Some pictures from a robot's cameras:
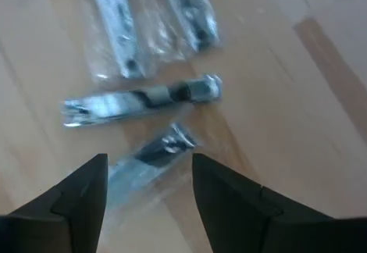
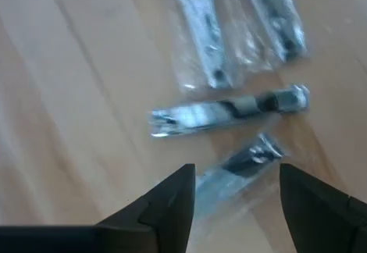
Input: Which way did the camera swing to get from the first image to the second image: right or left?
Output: left
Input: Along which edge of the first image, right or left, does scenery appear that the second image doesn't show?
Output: right
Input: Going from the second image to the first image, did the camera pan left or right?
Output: right
